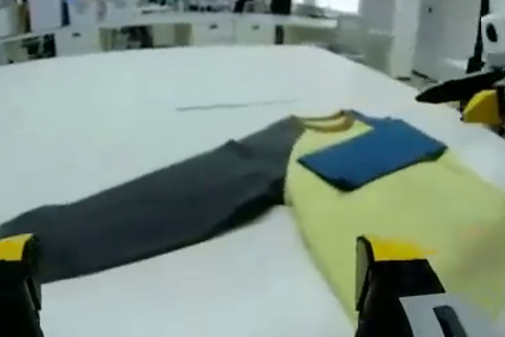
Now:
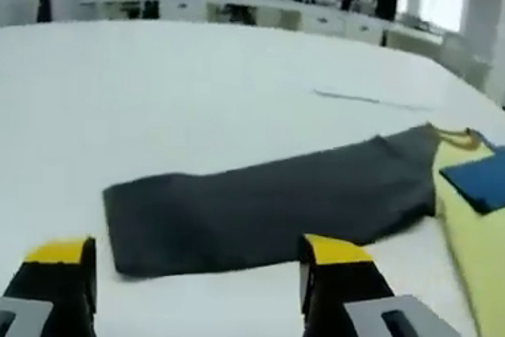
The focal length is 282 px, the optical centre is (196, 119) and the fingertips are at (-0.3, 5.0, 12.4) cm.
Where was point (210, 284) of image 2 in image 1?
[74, 287]
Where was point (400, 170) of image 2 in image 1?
[250, 168]
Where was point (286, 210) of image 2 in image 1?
[135, 221]
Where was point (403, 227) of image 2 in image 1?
[247, 220]
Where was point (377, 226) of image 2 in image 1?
[217, 223]
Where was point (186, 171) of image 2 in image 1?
[57, 202]
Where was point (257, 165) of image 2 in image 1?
[128, 182]
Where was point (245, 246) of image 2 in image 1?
[100, 255]
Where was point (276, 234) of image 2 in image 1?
[124, 242]
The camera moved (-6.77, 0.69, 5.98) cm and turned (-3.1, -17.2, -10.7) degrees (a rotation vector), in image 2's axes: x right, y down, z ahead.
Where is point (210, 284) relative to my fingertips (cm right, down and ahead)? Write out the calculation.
Same point in image 1: (74, 287)
Lens distortion: too large to triangulate
Depth by eye ≈ 15.0 cm
Right of the camera ≈ 0.9 cm
Down from the camera ≈ 10.0 cm
From the fingertips = (right, down, depth) − fingertips = (0.9, 10.0, 15.0) − (-0.3, 5.0, 12.4) = (1.2, 5.0, 2.6) cm
Between the fingers? no
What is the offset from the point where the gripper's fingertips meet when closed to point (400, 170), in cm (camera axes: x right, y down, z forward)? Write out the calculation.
Same point in image 1: (250, 168)
Lens distortion: too large to triangulate
Depth by eye ≈ 24.0 cm
Right of the camera ≈ 22.0 cm
Down from the camera ≈ 5.4 cm
From the fingertips = (right, down, depth) − fingertips = (22.0, 5.4, 24.0) − (-0.3, 5.0, 12.4) = (22.3, 0.4, 11.6) cm
Between the fingers? no
